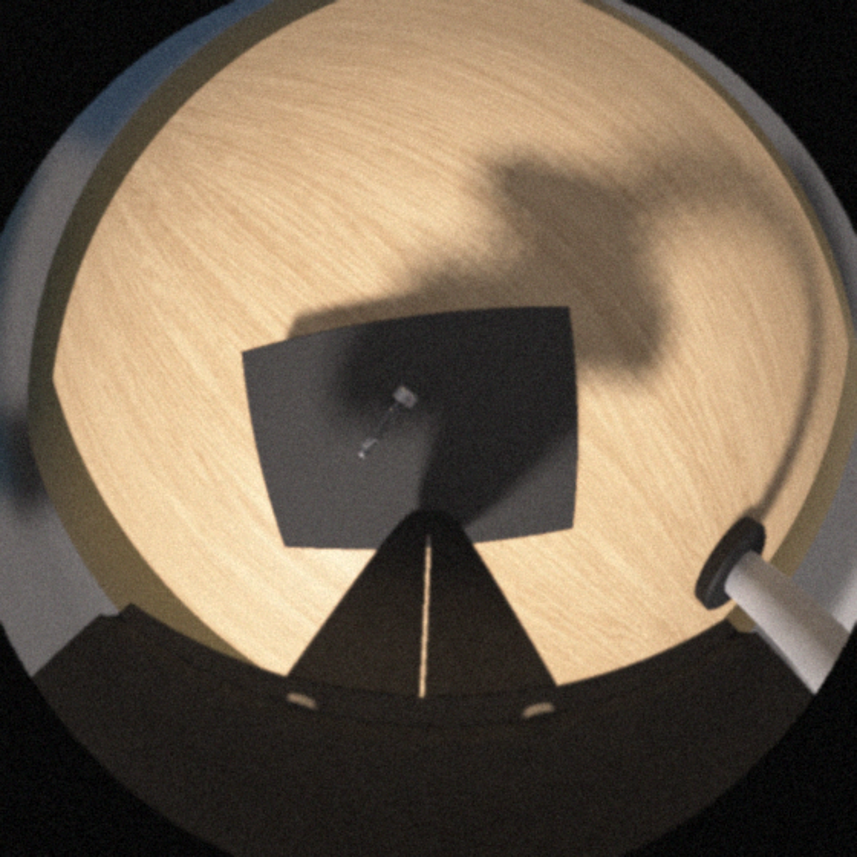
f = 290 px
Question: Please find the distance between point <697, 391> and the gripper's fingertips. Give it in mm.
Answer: Around 171 mm to point <697, 391>.

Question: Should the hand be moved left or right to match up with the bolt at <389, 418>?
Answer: Left!

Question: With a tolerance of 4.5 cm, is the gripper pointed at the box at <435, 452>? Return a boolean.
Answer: True

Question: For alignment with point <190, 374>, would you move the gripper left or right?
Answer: I'm going with left.

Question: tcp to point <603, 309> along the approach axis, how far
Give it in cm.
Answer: Close to 3.0 cm.

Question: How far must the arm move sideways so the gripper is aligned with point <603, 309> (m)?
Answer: My estimate is 0.085 m right.

